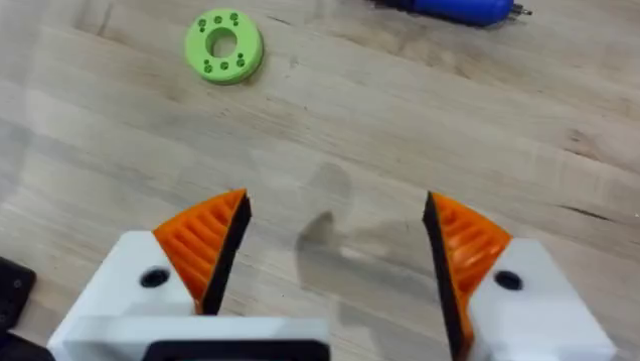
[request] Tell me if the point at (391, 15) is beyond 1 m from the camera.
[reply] No
